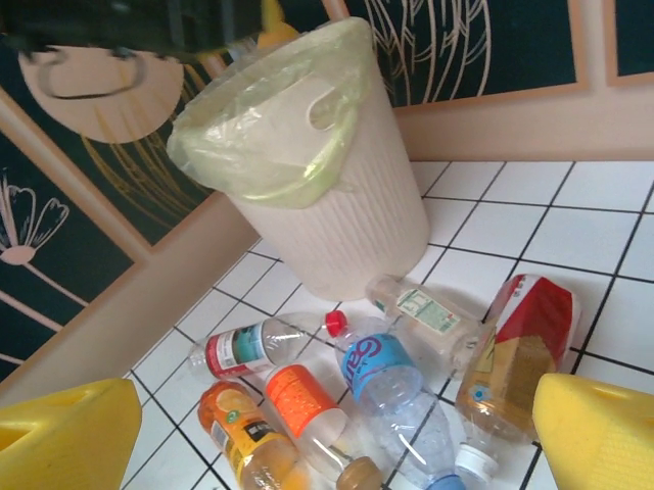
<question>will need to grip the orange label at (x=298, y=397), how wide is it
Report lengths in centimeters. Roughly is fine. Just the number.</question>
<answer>5</answer>
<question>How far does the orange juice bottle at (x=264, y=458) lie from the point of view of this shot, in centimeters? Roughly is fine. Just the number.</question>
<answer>39</answer>
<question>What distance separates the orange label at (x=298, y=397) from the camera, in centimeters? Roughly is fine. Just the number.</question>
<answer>41</answer>
